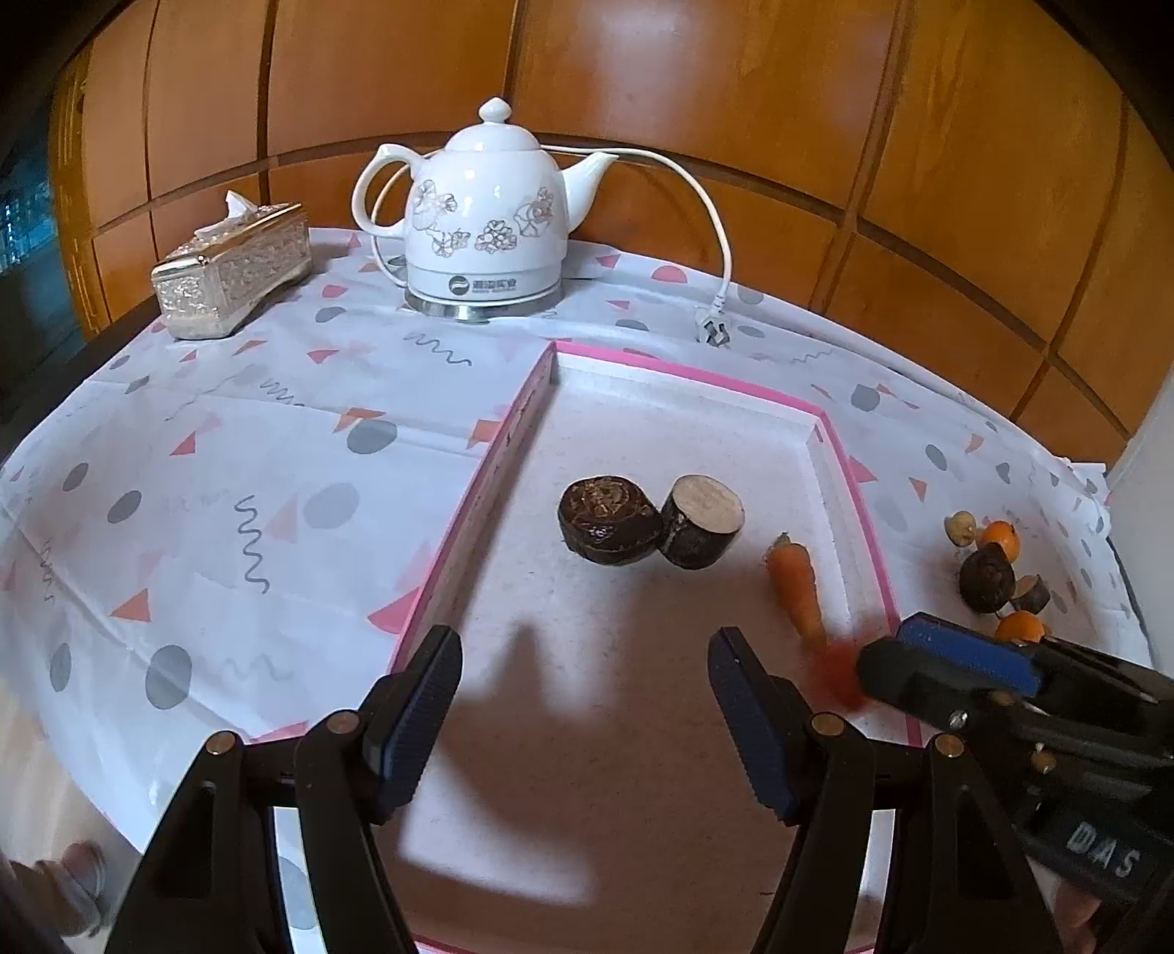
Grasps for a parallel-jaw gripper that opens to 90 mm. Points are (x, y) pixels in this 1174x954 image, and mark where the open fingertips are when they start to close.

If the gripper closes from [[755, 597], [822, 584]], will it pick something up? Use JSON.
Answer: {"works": true}

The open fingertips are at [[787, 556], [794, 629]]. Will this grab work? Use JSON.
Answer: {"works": false, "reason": "slips"}

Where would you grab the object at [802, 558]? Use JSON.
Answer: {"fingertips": [[756, 600], [825, 590]]}

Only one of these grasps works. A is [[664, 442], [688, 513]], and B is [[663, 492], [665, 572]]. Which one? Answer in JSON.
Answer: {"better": "B", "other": "finger_hits_object"}

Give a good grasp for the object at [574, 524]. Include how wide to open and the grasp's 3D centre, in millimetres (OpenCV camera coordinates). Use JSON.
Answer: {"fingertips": [[657, 495], [666, 571]], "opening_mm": 45, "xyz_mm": [36, 10, 203]}

